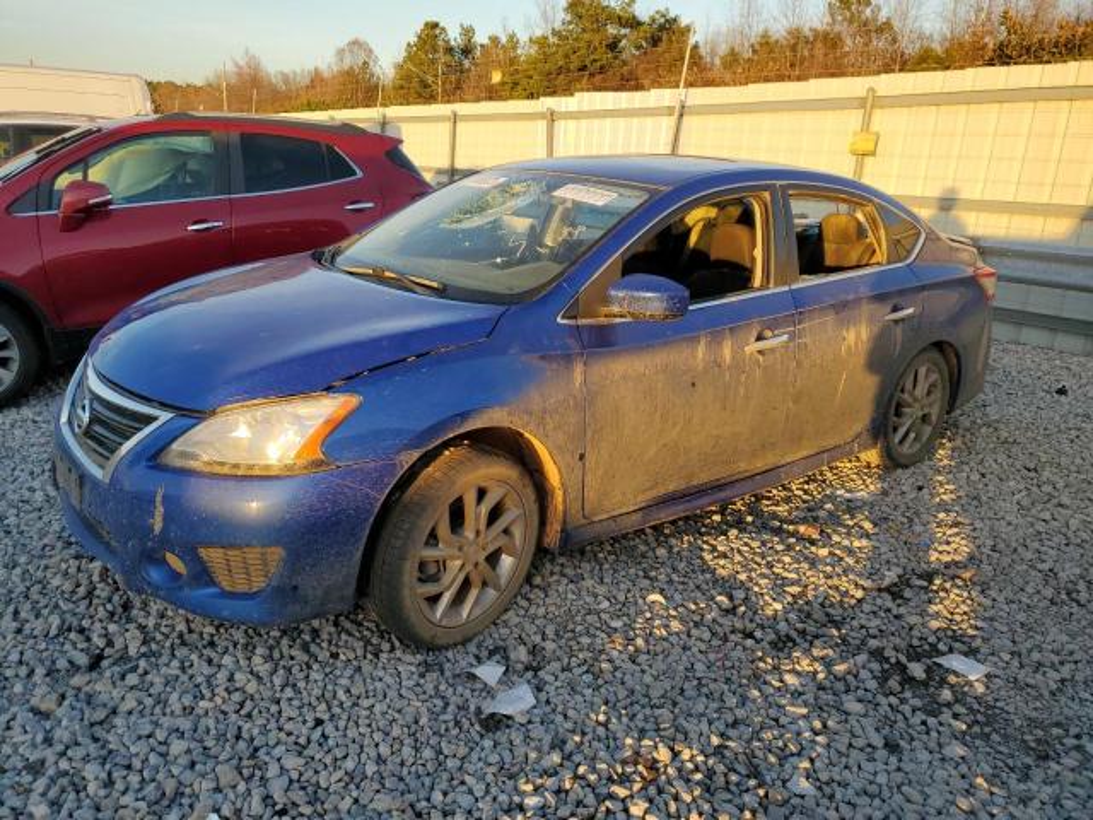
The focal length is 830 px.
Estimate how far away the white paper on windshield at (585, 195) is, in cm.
360.5
